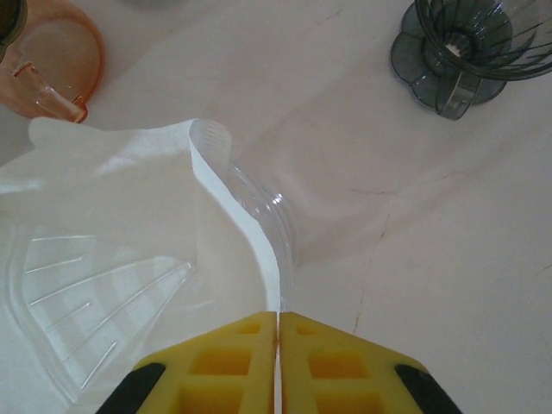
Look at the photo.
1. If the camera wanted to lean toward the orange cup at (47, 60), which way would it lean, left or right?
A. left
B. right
A. left
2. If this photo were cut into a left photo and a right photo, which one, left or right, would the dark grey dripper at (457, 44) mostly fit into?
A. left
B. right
B. right
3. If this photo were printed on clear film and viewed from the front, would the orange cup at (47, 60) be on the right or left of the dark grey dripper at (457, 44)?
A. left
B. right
A. left
